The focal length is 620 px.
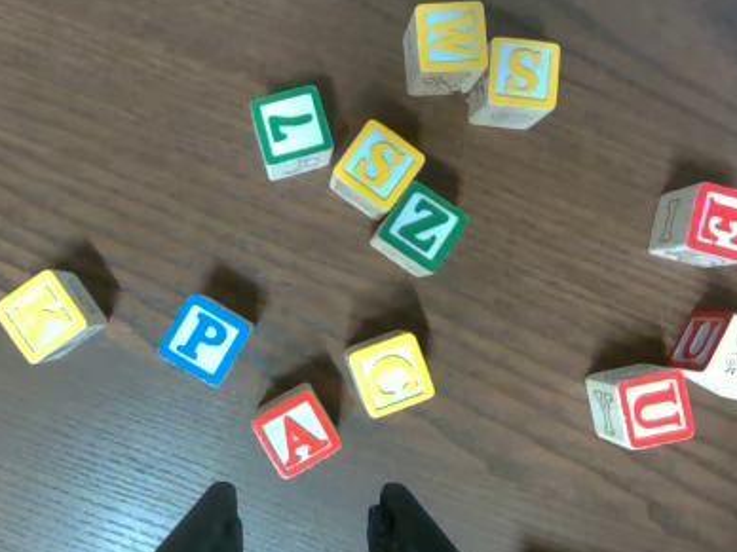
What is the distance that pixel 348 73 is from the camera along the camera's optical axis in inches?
11.86

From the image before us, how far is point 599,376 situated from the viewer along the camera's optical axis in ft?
0.987

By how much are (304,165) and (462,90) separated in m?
0.085

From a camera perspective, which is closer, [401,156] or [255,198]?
[401,156]

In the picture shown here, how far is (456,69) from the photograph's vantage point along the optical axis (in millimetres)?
276

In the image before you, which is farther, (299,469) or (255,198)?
(255,198)

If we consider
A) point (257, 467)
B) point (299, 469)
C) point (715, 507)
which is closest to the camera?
point (299, 469)

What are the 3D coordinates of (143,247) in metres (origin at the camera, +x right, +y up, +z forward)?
(-0.107, 0.014, 0.284)

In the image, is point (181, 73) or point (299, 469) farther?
point (181, 73)

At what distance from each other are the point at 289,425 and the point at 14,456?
13.6 centimetres

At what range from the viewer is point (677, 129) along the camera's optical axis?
0.320 metres

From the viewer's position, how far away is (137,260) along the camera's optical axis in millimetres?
284

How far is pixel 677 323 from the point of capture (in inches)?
12.37

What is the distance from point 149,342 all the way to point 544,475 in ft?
0.653

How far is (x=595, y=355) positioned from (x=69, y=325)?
0.796ft

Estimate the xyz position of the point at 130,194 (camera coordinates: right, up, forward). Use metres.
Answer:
(-0.114, 0.039, 0.285)

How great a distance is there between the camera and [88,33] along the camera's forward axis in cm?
28.7

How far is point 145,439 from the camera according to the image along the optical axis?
0.916 feet

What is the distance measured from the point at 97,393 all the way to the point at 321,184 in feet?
0.477

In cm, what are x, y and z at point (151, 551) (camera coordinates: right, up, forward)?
(-10.3, -13.0, 27.7)

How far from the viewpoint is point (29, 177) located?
11.00 inches

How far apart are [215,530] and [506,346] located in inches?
9.62

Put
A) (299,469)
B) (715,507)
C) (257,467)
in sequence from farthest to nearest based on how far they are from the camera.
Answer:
(715,507), (257,467), (299,469)
